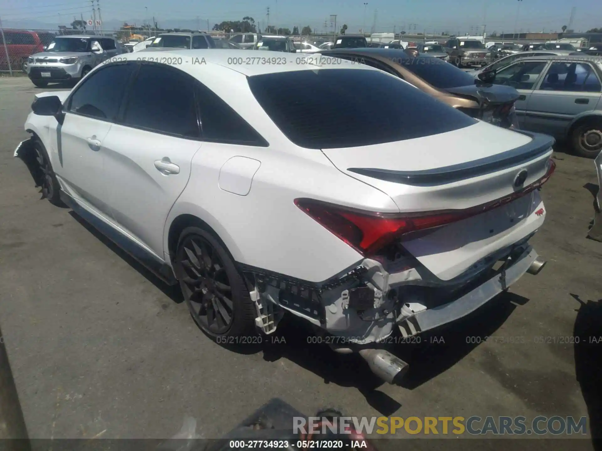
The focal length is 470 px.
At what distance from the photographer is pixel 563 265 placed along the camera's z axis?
165 inches

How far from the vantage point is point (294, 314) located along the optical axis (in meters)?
2.41

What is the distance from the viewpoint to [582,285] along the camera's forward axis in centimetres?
385

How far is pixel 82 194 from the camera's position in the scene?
421 centimetres

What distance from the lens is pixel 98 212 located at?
4.02m

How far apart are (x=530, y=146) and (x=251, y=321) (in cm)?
188

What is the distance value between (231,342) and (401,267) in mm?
1300

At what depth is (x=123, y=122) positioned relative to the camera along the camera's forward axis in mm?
3496

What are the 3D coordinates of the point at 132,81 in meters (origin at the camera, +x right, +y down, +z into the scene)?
(-1.28, -1.09, 3.52)

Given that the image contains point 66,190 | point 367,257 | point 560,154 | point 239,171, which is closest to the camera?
point 367,257

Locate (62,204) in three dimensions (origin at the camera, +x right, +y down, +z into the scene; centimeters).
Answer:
(-275, -24, 536)

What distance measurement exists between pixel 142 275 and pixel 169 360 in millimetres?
1196

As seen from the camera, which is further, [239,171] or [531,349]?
[531,349]

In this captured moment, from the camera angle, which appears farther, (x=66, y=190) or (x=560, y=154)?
(x=560, y=154)

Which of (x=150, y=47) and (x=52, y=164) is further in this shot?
(x=150, y=47)

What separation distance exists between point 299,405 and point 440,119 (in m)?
1.96

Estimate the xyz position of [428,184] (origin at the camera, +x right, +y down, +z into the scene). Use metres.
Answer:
(0.56, -0.18, 2.05)

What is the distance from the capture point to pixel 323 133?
251 cm

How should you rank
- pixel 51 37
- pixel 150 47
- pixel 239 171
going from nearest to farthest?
1. pixel 239 171
2. pixel 150 47
3. pixel 51 37

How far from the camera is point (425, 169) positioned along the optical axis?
7.07 feet

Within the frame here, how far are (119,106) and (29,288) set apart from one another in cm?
159

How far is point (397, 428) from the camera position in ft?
7.97

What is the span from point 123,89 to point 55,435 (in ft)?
8.06
